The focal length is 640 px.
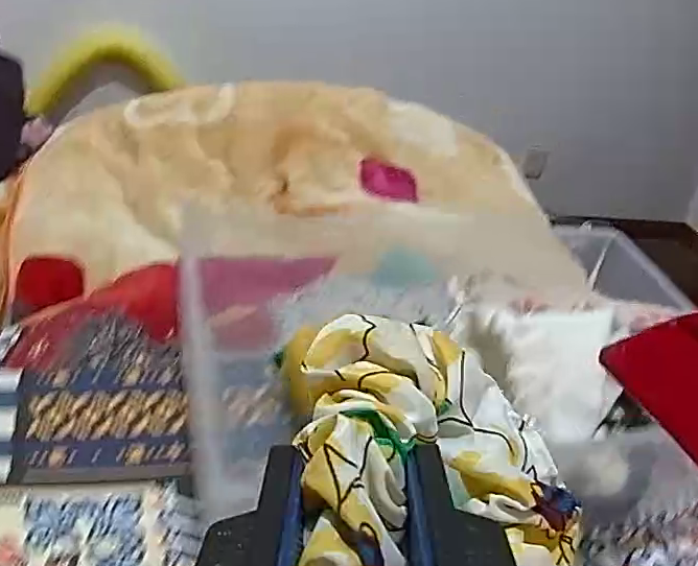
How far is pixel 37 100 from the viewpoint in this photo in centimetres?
139.2

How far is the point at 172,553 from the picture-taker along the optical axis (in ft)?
0.762

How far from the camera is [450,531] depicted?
0.090 m

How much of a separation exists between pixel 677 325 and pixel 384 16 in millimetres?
1566

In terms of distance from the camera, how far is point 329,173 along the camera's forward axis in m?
0.806

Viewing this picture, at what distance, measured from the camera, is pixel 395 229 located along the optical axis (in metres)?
0.331

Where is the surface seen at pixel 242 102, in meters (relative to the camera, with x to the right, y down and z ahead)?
(-0.143, -0.244, 0.837)

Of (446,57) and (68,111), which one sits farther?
(446,57)

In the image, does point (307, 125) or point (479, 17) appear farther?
point (479, 17)

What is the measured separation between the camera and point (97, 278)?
0.607m

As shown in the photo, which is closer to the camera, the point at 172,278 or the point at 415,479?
the point at 415,479

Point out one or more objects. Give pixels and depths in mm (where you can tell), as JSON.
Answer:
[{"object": "clear plastic bin", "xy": [242, 361]}, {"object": "peach blanket", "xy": [274, 152], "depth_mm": 810}]

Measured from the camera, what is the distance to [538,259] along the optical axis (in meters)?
0.365

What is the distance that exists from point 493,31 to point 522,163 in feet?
1.513

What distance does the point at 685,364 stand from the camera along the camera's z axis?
17.6cm

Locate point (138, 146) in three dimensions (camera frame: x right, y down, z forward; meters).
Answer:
(-0.267, -0.174, 0.775)

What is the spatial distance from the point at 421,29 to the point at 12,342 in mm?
1476

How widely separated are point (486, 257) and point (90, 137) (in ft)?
2.054
